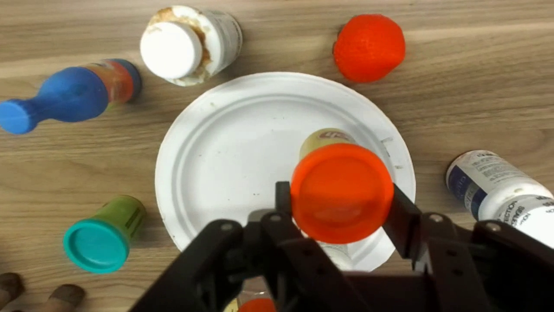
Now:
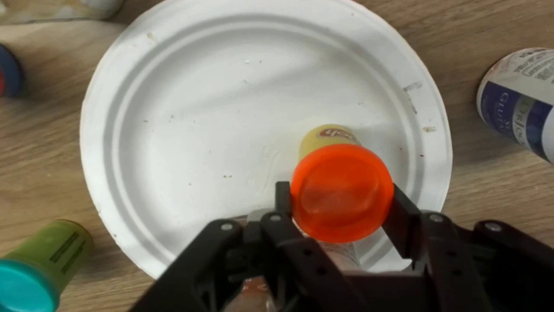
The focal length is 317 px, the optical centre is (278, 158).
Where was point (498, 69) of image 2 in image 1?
[463, 159]
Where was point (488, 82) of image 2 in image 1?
[455, 165]
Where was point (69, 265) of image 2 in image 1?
[133, 232]
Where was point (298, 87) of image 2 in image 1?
hidden
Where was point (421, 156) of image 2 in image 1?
hidden
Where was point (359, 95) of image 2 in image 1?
hidden
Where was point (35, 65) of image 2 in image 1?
[152, 84]
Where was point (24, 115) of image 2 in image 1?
[129, 115]
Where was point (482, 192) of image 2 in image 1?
hidden
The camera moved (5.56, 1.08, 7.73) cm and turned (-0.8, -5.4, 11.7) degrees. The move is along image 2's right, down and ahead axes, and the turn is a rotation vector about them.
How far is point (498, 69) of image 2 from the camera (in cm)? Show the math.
Match in image 1: (463, 159)
Lens distortion: small
Corrected for the turn = (463, 159) rotated by (0.8, 5.4, -11.7) degrees = (501, 111)
Disparity in y = 111 − 69 = 42 px
Pixels from centre = 111 − 158 = -47 px
Depth = (focal length × move down − pixels from centre × move ahead) / disparity = (317 × 1.08 − (-47) × 7.73) / 42 = (342.36 − (-363.31)) / 42 = 705.67 / 42 = 16.8 cm
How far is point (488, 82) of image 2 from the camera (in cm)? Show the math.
Match in image 1: (455, 165)
Lens distortion: small
Corrected for the turn = (455, 165) rotated by (0.8, 5.4, -11.7) degrees = (494, 119)
Disparity in y = 119 − 82 = 37 px
Pixels from centre = 119 − 158 = -39 px
Depth = (focal length × move down − pixels from centre × move ahead) / disparity = (317 × 1.08 − (-39) × 7.73) / 37 = (342.36 − (-301.47)) / 37 = 643.83 / 37 = 17.4 cm
